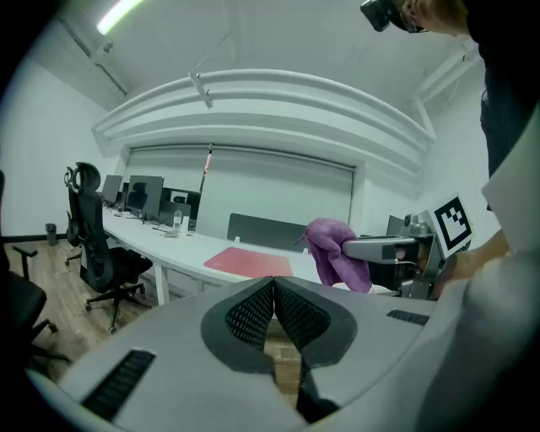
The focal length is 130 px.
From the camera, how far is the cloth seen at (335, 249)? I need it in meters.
0.176 meters
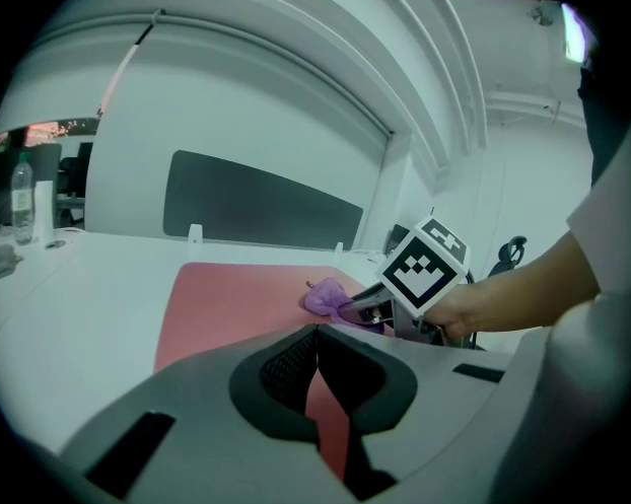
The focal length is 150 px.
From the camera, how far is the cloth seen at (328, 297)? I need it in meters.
0.261 meters
